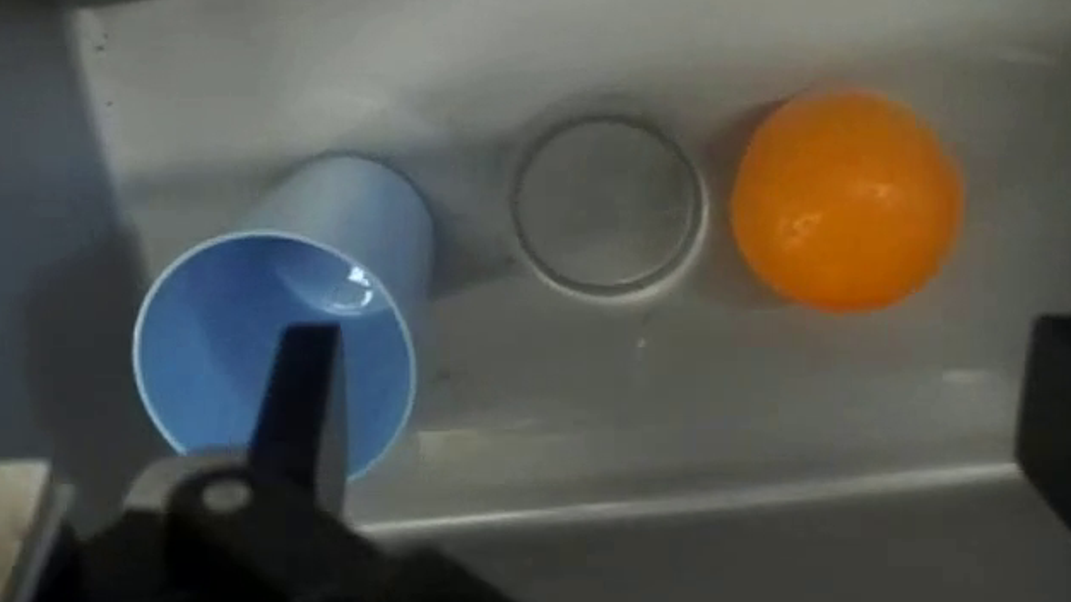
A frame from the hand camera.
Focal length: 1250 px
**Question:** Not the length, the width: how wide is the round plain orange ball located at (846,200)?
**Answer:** Somewhere near 4.0 centimetres.

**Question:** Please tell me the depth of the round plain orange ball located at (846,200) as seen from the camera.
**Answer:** 21.5 centimetres or so.

